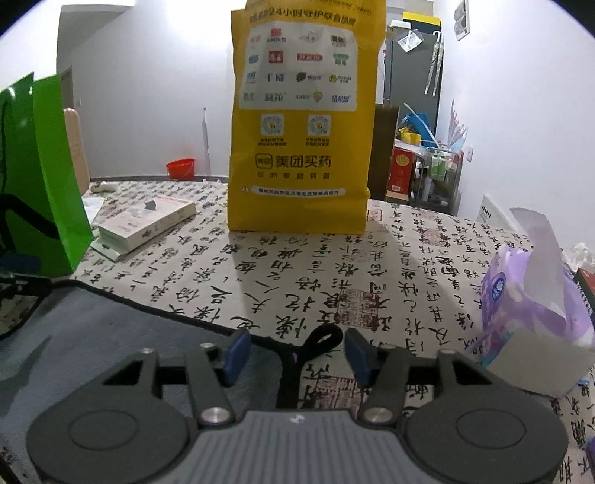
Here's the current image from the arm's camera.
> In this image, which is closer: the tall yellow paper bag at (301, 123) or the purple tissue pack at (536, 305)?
purple tissue pack
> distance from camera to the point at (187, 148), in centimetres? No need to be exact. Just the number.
256
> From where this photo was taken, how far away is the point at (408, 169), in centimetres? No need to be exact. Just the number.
160
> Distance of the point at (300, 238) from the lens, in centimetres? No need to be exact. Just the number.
34
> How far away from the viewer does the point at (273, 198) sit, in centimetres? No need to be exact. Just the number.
31
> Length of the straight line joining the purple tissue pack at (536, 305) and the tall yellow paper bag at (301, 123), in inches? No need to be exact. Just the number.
10
